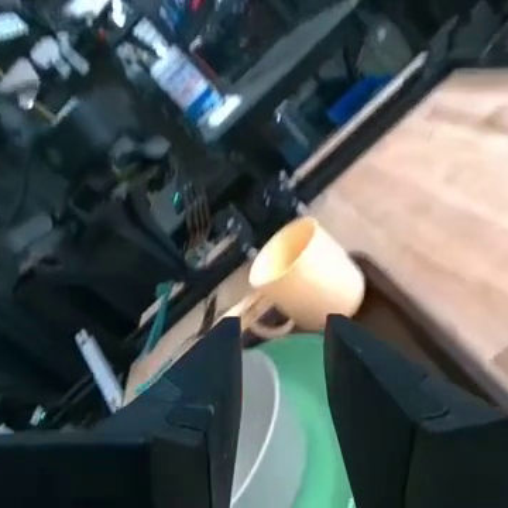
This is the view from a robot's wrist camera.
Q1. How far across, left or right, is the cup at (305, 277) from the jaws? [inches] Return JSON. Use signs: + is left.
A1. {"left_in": -2.0}

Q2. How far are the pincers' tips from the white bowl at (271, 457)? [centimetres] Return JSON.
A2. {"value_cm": 22.0}

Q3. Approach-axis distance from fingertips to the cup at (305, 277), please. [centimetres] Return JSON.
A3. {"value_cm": 28.4}

